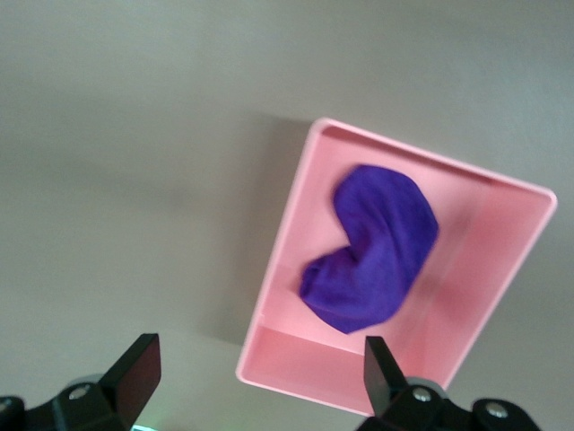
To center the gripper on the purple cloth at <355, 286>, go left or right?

Right

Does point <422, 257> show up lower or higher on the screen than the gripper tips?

Higher

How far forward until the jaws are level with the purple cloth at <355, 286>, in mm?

266 mm

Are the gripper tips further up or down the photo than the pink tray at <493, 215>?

Down

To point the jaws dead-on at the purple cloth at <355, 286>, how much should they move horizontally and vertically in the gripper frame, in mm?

Right by 97 mm; down by 59 mm

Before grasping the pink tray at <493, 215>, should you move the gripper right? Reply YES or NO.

YES

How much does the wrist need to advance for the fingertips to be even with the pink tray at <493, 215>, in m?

0.244 m

